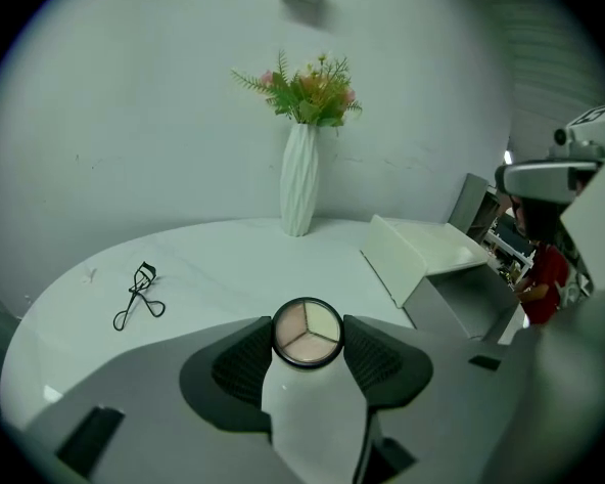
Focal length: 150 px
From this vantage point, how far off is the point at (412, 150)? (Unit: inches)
~15.9in

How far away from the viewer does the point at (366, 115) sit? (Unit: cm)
~30.9cm

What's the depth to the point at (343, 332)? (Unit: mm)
~92mm

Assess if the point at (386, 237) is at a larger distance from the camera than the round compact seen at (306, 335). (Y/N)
Y

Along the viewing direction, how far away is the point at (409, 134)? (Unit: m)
~0.366m

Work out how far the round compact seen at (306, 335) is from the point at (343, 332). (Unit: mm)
~25mm

